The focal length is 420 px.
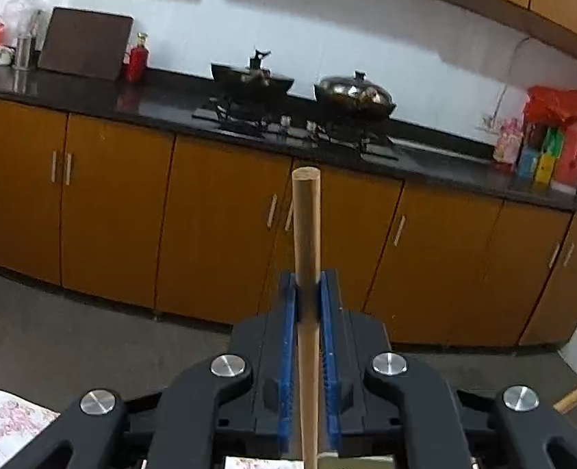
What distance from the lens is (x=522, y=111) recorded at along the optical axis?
71.19 inches

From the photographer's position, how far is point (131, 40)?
1600 mm

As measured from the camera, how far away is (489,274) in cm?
150.5

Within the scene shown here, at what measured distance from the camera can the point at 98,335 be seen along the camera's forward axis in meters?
1.352

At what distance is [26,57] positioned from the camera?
1501 mm

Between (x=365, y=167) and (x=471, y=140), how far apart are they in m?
0.858

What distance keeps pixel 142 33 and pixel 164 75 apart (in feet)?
0.695

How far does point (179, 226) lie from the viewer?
4.455 feet

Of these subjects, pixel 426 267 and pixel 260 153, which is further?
pixel 426 267

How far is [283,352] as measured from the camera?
0.091 meters

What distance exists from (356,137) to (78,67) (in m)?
1.217

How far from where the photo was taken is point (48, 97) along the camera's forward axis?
3.881ft

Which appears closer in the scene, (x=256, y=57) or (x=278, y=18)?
(x=256, y=57)

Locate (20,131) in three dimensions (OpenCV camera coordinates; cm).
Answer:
(-90.9, -31.2, 118.8)

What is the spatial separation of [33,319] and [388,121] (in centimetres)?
167.1

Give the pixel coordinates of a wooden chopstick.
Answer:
(307, 252)

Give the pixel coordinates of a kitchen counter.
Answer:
(174, 101)

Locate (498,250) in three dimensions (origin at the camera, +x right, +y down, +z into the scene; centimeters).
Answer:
(79.2, 7.9, 146.5)
